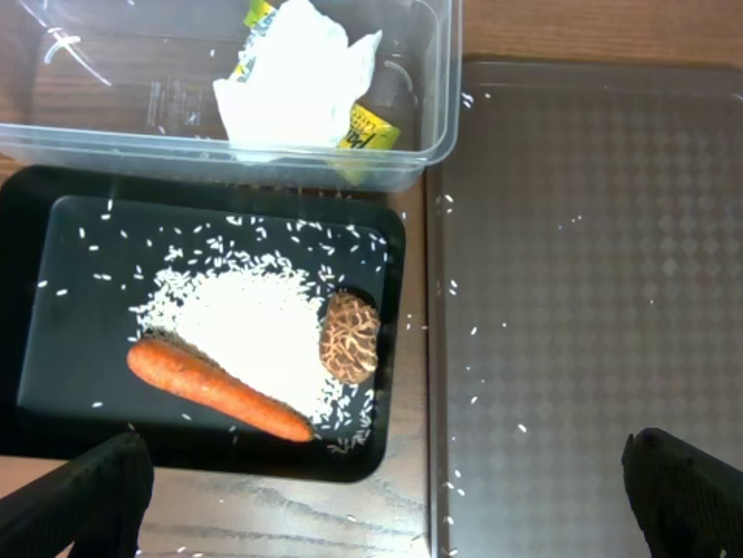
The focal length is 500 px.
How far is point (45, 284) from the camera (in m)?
0.36
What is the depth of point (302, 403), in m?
0.36
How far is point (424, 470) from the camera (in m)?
0.36
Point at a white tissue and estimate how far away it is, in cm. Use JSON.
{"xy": [284, 109], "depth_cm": 34.0}
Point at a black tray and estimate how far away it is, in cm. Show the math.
Position in the image: (50, 343)
Endpoints: (167, 466), (195, 187)
Size in pixels = sqrt((195 - 167)^2 + (466 - 187)^2) = 280 px
True size ≈ 19.8 cm
Depth = focal length * true size / size in pixels = 500 * 19.8 / 280 = 35.4 cm
